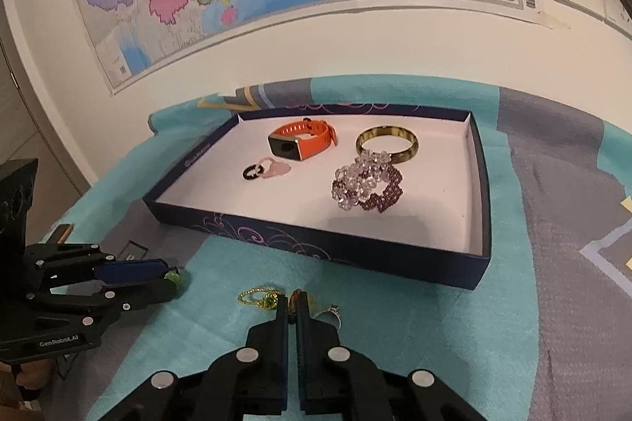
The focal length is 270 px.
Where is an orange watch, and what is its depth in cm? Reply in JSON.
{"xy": [286, 145], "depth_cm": 25.7}
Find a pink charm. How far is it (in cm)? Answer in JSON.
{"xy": [276, 169], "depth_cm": 26.0}
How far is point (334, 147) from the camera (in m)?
0.265
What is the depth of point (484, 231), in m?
0.127
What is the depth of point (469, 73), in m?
0.229
